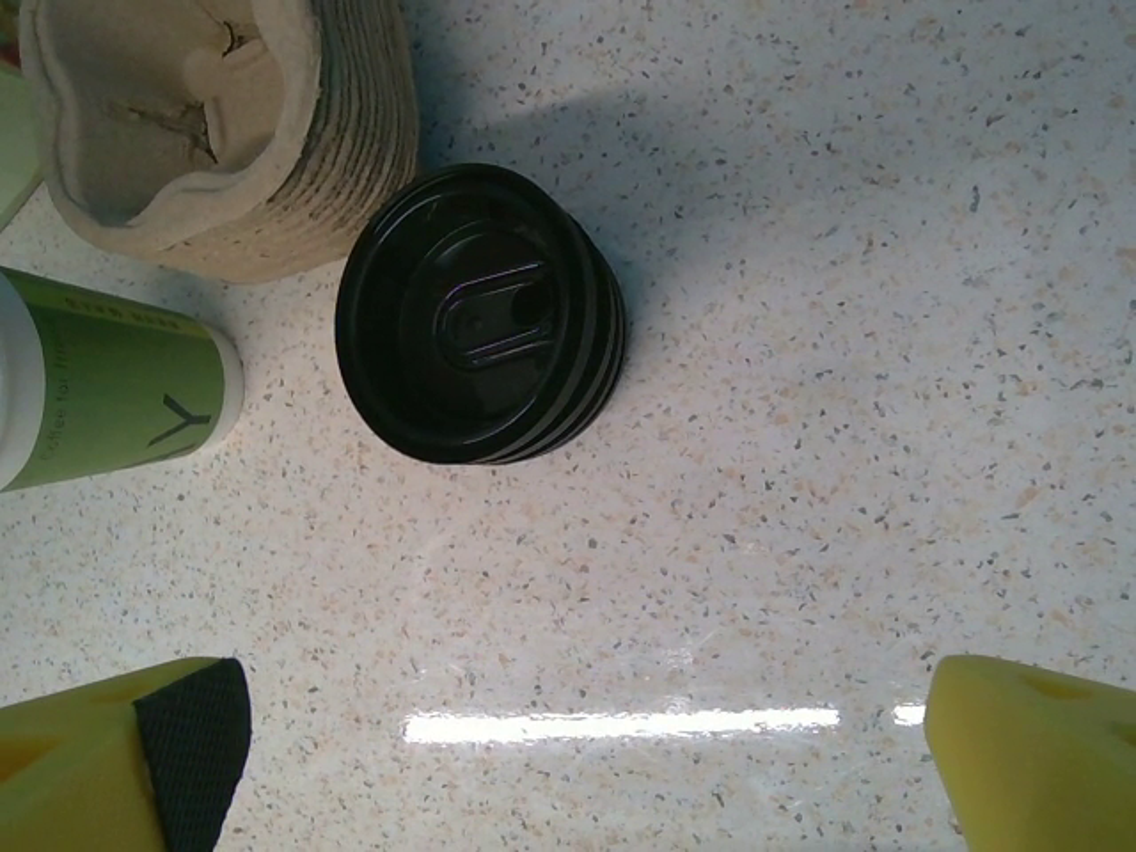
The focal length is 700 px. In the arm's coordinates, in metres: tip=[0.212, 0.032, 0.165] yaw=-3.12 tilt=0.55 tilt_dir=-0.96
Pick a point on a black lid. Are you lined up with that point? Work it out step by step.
Black lid: pixel (483, 323)
Spot straight below the gripper: (724, 526)
Offset right in the image ≈ -0.070 m
Offset up in the image ≈ 0.069 m
Image right, in the arm's axes = (cos(yaw), sin(yaw)) = (cos(-3.12), sin(-3.12)) = (-1.000, -0.022)
Image up, in the arm's axes = (-sin(yaw), cos(yaw)) = (0.022, -1.000)
Move = offset right × image right + offset up × image up = -0.070 × (-1.000, -0.022) + 0.069 × (0.022, -1.000) = (0.072, -0.067) m
Goal = tip + move = (0.212, 0.032) + (0.072, -0.067) = (0.284, -0.035) m
Length of the move = √(0.072² + (-0.067)²) = 0.098 m
Lined up (within 0.02 m)? 0.098 ≥ 0.02, so no
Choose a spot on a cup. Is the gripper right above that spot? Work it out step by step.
Cup: pixel (112, 382)
Spot straight below the gripper: (724, 526)
Offset right in the image ≈ -0.204 m
Offset up in the image ≈ 0.052 m
Image right, in the arm's axes = (cos(yaw), sin(yaw)) = (cos(-3.12), sin(-3.12)) = (-1.000, -0.022)
Image up, in the arm's axes = (-sin(yaw), cos(yaw)) = (0.022, -1.000)
Move = offset right × image right + offset up × image up = -0.204 × (-1.000, -0.022) + 0.052 × (0.022, -1.000) = (0.205, -0.048) m
Goal = tip + move = (0.212, 0.032) + (0.205, -0.048) = (0.417, -0.016) m
Length of the move = √(0.205² + (-0.048)²) = 0.211 m
Lined up (within 0.02 m)? 0.211 ≥ 0.02, so no
